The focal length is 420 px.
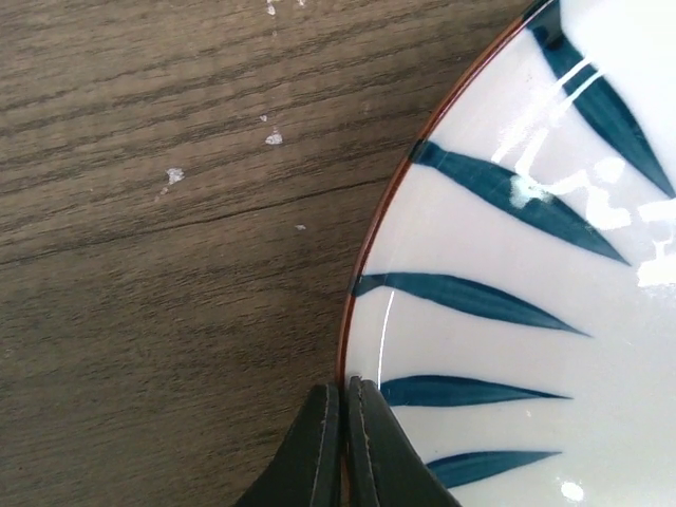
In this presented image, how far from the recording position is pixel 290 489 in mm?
53

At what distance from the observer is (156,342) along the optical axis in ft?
0.39

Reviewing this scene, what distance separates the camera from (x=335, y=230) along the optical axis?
12.6 centimetres

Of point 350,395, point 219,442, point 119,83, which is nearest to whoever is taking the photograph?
point 350,395

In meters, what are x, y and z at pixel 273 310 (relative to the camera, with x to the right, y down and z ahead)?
(-0.020, 0.015, 0.121)

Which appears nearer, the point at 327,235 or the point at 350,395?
the point at 350,395

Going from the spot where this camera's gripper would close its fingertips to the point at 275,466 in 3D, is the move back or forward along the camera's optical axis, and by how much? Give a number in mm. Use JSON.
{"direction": "back", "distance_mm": 36}

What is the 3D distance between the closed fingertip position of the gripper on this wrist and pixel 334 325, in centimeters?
3.0

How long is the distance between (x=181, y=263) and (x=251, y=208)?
27mm

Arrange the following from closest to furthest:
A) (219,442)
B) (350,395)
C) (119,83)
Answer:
(350,395), (219,442), (119,83)

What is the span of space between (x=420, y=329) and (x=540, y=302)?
0.04m

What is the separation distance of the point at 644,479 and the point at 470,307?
0.228 ft

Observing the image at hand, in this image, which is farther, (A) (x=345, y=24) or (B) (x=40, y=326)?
(A) (x=345, y=24)

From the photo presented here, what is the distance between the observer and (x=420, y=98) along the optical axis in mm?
137

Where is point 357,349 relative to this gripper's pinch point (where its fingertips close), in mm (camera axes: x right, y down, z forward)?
(3, -10, 15)

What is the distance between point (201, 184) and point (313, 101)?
0.147 feet

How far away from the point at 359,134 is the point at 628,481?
0.424ft

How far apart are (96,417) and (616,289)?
0.16 m

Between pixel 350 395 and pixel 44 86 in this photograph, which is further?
pixel 44 86

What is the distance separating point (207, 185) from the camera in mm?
128

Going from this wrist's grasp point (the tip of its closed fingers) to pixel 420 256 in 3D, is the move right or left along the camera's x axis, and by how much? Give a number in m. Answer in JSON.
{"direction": "right", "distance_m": 0.022}

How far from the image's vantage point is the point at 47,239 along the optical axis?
0.12 meters

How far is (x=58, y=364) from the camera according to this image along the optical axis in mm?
115

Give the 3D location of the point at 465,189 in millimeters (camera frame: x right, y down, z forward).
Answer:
(37, -20, 125)

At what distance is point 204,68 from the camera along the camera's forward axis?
0.446ft

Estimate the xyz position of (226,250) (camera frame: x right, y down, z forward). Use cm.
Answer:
(-3.5, -0.2, 12.4)

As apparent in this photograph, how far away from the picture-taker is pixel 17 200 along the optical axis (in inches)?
4.89
